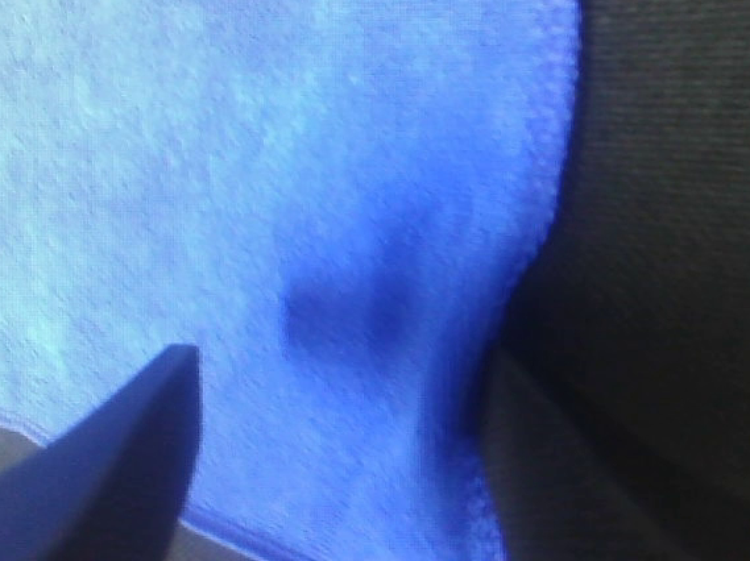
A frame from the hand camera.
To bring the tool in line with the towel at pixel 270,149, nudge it left.
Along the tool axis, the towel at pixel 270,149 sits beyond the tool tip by 16 mm.
